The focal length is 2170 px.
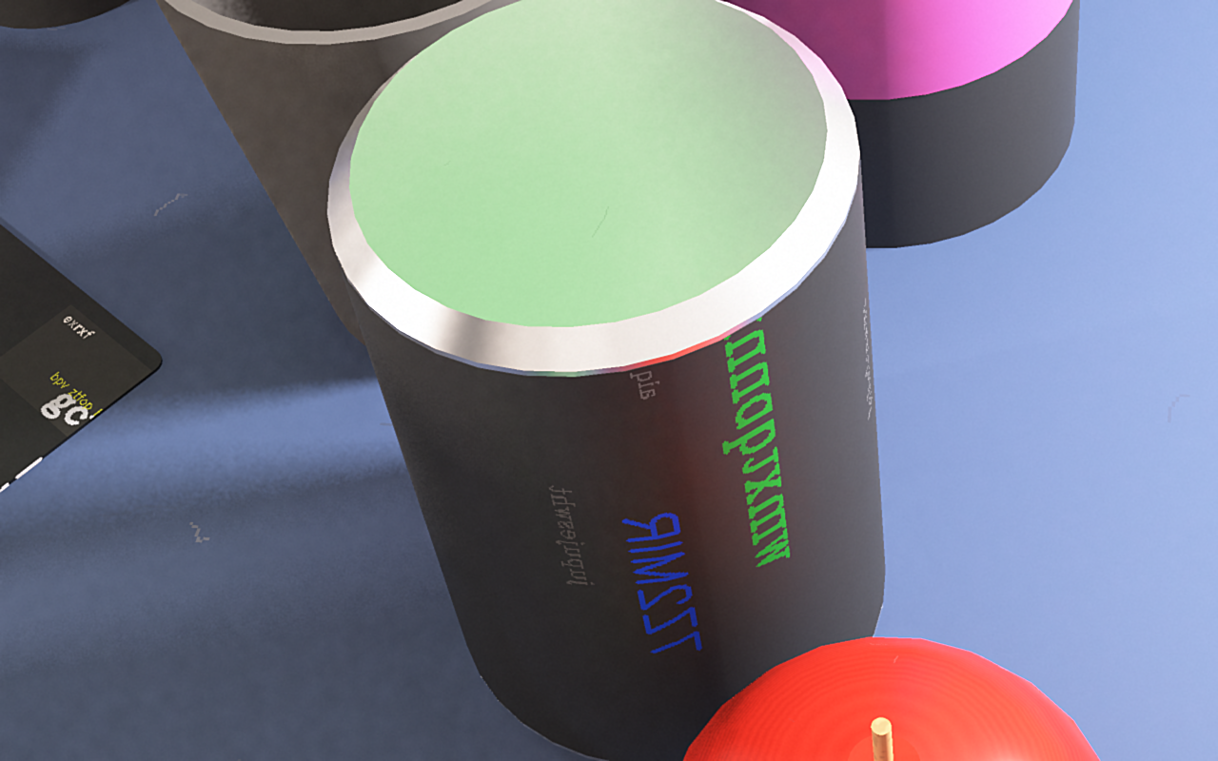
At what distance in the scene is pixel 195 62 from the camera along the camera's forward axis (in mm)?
368

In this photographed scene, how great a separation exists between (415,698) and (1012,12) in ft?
0.528

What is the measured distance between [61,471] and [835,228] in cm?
19.2

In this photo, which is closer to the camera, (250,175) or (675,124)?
(675,124)

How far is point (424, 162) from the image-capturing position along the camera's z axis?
29.9 cm

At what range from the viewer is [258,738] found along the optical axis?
374mm

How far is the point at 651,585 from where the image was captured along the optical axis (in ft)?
1.031

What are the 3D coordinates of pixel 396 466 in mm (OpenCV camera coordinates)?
(-40, 16, 408)

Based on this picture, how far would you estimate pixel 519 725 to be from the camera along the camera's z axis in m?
0.369

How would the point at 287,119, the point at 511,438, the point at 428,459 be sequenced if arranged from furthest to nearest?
the point at 287,119
the point at 428,459
the point at 511,438

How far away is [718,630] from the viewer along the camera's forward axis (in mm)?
326

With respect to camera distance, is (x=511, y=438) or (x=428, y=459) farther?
(x=428, y=459)

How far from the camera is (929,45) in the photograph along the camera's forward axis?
386 millimetres

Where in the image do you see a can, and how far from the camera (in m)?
[624,353], 0.277 m

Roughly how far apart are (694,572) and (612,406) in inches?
1.61

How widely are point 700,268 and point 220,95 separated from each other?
0.125 meters

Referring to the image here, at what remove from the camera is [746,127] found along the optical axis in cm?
29.5

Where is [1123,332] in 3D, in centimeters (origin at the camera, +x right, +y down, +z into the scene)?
(9.6, -0.9, 40.5)
